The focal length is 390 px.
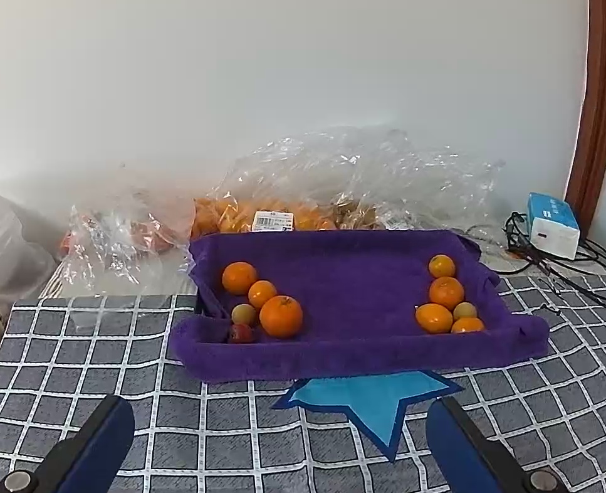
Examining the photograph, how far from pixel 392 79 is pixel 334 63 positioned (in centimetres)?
9.7

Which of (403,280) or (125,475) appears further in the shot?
(403,280)

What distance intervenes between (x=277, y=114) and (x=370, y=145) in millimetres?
154

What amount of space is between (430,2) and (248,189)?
0.436 meters

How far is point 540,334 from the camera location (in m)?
0.356

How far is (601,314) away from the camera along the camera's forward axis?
0.416 meters

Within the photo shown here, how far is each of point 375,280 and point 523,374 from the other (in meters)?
0.210

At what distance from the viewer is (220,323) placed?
0.370 meters

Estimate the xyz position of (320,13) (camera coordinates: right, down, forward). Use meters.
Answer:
(0.032, -0.362, 0.519)

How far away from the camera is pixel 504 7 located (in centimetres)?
51.9

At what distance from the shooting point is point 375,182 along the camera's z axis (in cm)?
58.2

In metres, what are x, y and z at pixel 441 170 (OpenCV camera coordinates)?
(0.215, -0.121, 0.568)

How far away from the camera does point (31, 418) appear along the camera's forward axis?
0.857ft

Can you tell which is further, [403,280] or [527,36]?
[527,36]

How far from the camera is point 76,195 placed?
600 millimetres

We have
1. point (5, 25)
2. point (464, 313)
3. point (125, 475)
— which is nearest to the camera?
point (125, 475)

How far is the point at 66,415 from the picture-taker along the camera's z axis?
0.273m

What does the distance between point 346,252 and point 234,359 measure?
239 mm

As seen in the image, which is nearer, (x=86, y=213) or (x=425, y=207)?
(x=86, y=213)

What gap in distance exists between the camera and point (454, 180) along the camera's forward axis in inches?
22.57

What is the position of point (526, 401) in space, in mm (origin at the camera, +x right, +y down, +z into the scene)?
(217, 140, 303)

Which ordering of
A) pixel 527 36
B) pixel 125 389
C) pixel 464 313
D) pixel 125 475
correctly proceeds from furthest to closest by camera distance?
pixel 527 36 → pixel 464 313 → pixel 125 389 → pixel 125 475

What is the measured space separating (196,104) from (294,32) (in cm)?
19.0
